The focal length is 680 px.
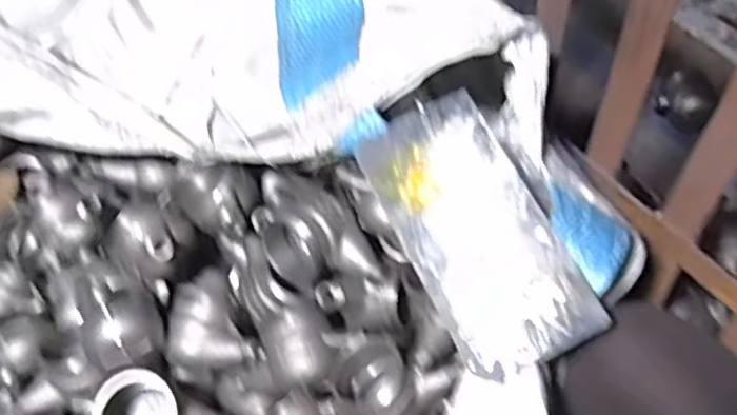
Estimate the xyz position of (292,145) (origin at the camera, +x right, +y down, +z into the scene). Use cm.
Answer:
(-7.8, -6.3, 69.2)

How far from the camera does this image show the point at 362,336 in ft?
2.338

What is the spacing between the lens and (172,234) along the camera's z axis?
75.0 centimetres

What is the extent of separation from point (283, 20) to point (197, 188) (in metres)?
0.210

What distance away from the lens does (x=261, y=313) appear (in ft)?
2.429

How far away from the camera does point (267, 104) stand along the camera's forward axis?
72.5cm

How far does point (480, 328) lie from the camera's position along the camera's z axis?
548 millimetres

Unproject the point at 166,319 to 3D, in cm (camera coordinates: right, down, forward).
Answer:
(-22.7, 12.6, 76.5)

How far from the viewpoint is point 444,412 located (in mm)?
625

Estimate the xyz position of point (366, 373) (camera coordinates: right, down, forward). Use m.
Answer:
(-0.002, 0.175, 0.719)

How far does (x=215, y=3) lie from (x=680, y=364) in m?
0.614

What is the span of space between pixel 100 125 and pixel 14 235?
32.1cm

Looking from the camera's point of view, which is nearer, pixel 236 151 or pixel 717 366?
pixel 717 366

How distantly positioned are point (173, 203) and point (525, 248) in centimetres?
39.8

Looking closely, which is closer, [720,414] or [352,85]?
[720,414]

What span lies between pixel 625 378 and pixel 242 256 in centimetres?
44.7

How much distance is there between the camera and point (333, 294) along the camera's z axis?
0.681m

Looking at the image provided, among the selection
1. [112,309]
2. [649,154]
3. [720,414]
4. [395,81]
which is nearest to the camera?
[720,414]

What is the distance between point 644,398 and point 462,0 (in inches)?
15.73

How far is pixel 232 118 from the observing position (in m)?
0.736

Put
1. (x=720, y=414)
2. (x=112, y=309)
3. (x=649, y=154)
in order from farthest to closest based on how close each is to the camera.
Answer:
(x=649, y=154) → (x=112, y=309) → (x=720, y=414)

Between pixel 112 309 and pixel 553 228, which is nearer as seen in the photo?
pixel 553 228

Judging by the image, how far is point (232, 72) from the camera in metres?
0.750
